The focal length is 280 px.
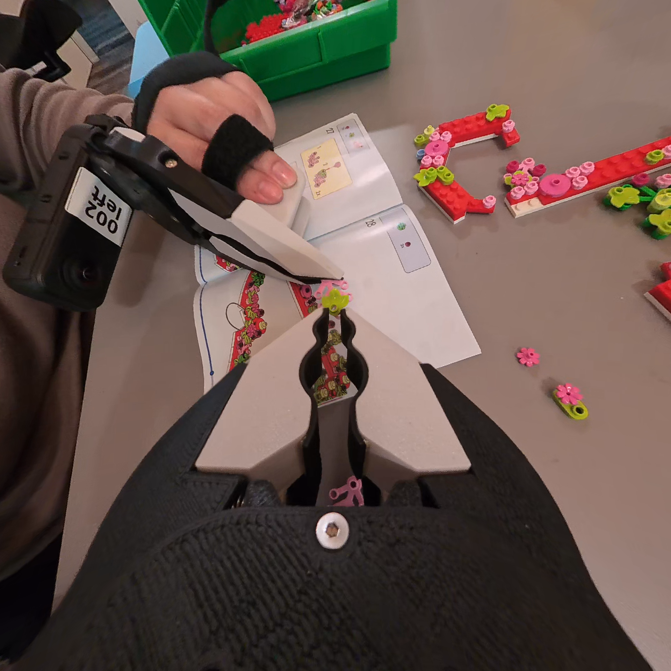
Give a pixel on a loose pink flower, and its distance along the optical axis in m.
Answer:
(527, 356), 0.147 m

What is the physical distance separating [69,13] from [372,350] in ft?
1.847

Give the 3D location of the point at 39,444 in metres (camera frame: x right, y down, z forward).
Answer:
(-0.256, 0.094, 0.243)

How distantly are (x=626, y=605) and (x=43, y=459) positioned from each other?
1.288 ft

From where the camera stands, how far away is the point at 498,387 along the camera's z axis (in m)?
0.148

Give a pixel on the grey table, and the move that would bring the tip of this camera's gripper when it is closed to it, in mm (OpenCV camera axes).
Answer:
[544,272], offset (123, -23, 11)

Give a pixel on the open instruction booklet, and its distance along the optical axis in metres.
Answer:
(399,290), 0.178 metres

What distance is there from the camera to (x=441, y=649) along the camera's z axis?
0.038 metres

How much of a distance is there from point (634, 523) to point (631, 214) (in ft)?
0.536

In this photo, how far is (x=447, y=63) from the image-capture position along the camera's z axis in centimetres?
25.6

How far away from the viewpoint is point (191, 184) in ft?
0.457

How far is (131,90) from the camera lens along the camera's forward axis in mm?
402

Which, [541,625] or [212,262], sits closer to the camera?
[541,625]

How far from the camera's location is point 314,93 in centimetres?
29.0

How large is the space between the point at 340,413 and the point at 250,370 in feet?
0.277

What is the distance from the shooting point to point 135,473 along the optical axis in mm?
64

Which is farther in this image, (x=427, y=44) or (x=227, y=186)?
(x=427, y=44)

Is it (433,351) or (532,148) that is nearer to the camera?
(433,351)

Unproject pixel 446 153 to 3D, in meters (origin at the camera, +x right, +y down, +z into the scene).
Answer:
(0.081, -0.133, 0.206)

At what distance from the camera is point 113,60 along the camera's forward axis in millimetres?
2758
